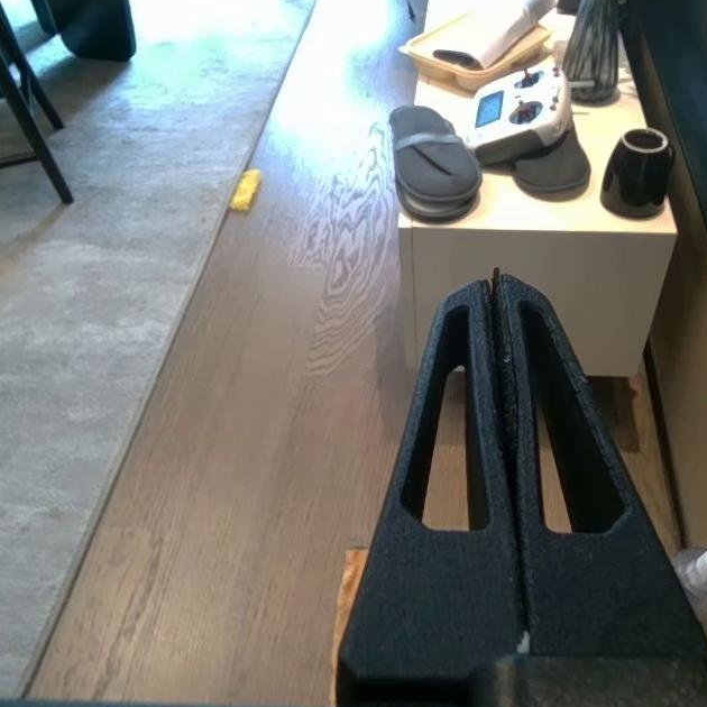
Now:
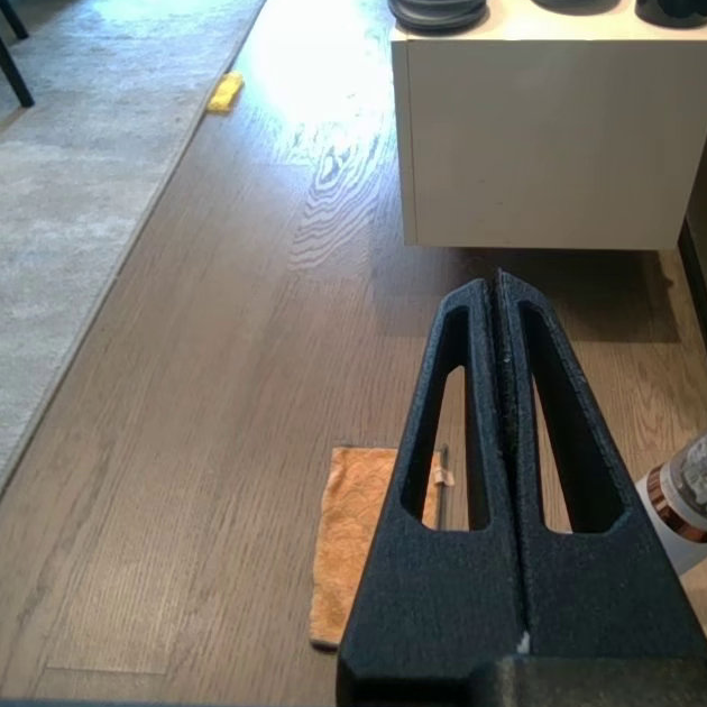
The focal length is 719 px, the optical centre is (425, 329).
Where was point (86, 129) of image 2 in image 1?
[122, 228]
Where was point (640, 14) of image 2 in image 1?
[604, 200]
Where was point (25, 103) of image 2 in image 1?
[65, 200]
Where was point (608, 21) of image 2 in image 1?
[578, 209]
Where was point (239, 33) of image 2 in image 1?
[256, 125]
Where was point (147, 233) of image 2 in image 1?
[181, 338]
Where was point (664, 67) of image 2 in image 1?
[622, 253]
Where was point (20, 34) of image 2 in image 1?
[56, 124]
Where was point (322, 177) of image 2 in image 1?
[333, 282]
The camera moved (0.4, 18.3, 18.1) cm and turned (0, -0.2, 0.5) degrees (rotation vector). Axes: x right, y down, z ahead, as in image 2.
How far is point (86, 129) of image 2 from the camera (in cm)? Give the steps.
Same point in image 1: (122, 228)
Lens distortion: small
With the camera's turn undone = (122, 228) rotated by (0, 0.2, -0.5) degrees = (124, 231)
Parallax in y = 231 - 129 = 102 px
Pixels from centre = 231 - 329 = -98 px
Depth = (focal length * move down - pixels from centre * move ahead) / parallax = (719 * 18.3 - (-98) * 18.1) / 102 = (13157.7 - (-1773.8)) / 102 = 14931.5 / 102 = 146.4 cm
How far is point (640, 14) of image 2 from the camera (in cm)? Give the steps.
Same point in image 1: (604, 200)
Lens distortion: small
With the camera's turn undone = (604, 200) rotated by (0, 0.2, -0.5) degrees = (606, 198)
Parallax in y = 198 - 14 = 184 px
Pixels from centre = 198 - 329 = -131 px
Depth = (focal length * move down - pixels from centre * move ahead) / parallax = (719 * 18.3 - (-131) * 18.1) / 184 = (13157.7 - (-2371.1)) / 184 = 15528.8 / 184 = 84.4 cm
